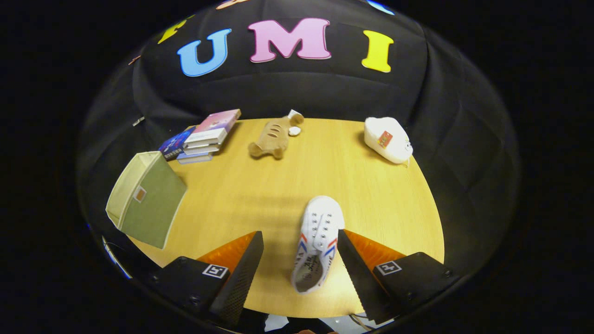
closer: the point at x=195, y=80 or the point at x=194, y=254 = point at x=194, y=254
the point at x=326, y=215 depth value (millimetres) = 278
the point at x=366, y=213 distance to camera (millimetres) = 313
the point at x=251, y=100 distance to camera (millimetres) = 654
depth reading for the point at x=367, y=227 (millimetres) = 287
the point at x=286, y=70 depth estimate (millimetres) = 527
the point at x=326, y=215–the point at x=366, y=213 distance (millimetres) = 109
